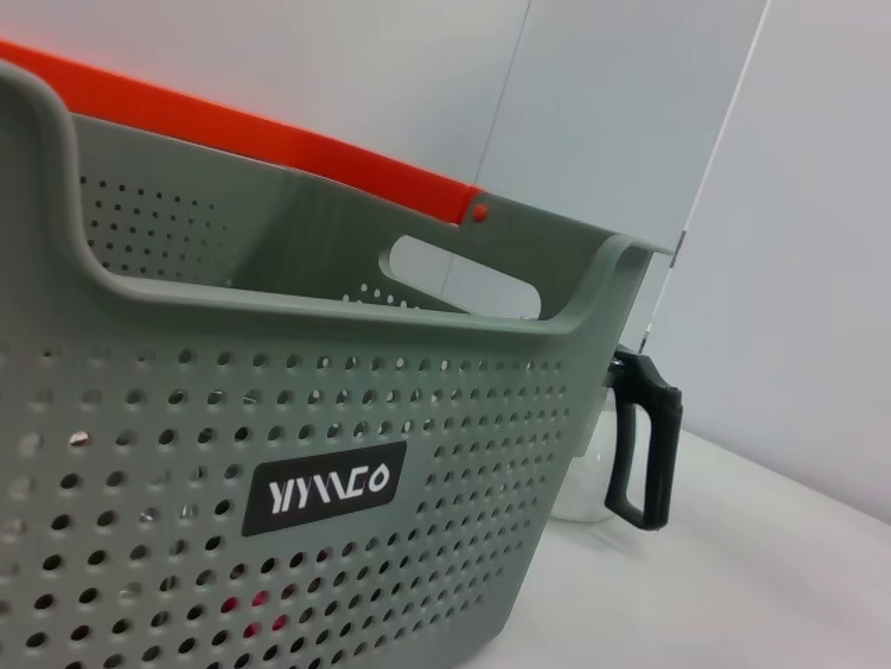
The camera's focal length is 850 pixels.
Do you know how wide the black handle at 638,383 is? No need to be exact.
roughly 4cm
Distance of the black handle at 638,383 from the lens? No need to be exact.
roughly 54cm
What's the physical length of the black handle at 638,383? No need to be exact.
roughly 11cm
